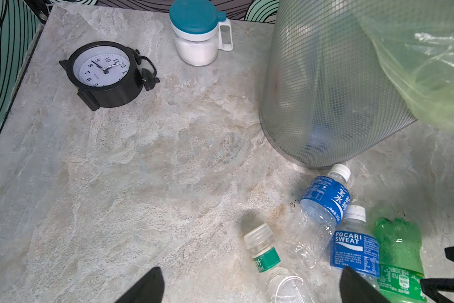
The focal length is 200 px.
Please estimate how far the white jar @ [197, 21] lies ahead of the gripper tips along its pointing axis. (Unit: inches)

roughly 13.8 in

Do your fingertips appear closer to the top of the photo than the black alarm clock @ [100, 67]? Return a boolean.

false

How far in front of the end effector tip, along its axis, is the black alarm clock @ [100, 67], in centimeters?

roughly 32.0 cm

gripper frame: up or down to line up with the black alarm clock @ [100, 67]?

up

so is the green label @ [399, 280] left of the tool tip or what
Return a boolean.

false

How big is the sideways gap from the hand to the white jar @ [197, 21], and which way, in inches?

left: 3.5 in

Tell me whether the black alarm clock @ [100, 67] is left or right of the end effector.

left

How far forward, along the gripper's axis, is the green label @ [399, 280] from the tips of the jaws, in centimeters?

roughly 10.8 cm

